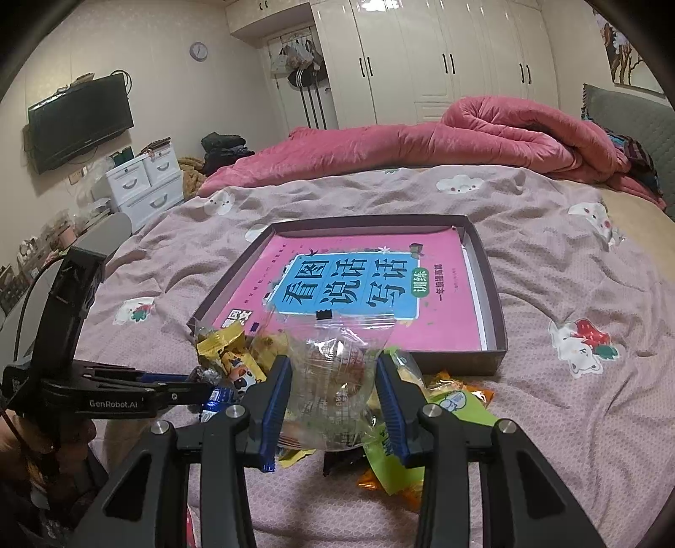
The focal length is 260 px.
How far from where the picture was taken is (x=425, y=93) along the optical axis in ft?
5.90

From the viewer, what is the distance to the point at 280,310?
0.28 m

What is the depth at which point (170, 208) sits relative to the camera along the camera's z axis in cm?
134.2

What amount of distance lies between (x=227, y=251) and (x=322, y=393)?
0.34 m

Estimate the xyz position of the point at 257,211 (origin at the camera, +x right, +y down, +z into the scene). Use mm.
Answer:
(-165, -180, 520)

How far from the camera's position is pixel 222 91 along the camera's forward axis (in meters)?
1.88

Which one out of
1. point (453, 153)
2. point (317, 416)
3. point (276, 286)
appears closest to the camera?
point (317, 416)

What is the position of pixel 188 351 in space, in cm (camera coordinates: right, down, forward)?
(-16.0, 6.2, 24.7)

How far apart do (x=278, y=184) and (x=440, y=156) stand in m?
0.48

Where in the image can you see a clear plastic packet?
[338,388]

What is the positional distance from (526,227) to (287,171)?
636 mm

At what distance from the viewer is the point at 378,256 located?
325 mm

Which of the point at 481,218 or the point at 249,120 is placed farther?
the point at 249,120

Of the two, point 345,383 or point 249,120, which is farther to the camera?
point 249,120

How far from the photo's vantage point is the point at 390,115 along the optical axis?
206.0 centimetres

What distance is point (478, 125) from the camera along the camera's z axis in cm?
67.7

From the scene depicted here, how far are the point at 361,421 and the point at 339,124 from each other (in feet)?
9.25

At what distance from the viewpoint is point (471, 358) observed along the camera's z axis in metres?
0.17
